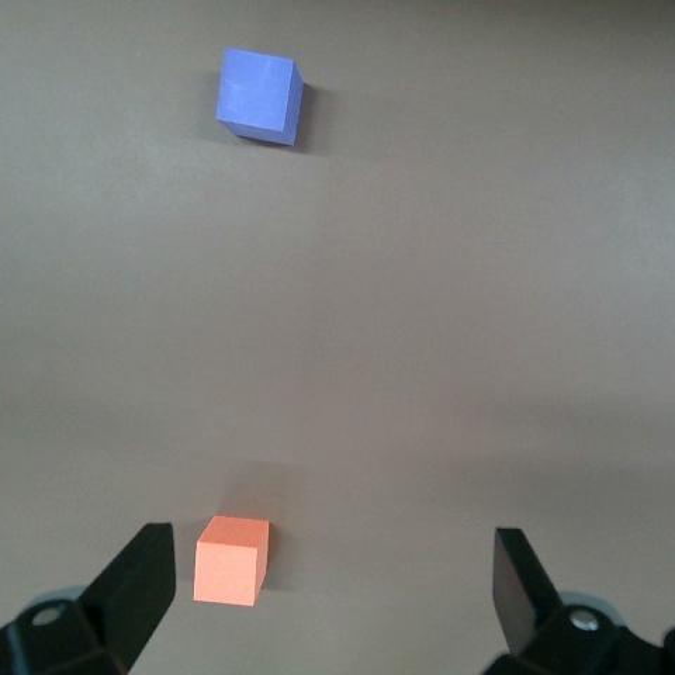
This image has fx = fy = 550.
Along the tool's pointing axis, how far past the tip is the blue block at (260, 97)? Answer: 32.7 centimeters
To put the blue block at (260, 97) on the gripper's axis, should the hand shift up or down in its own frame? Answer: up
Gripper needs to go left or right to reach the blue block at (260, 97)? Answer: left
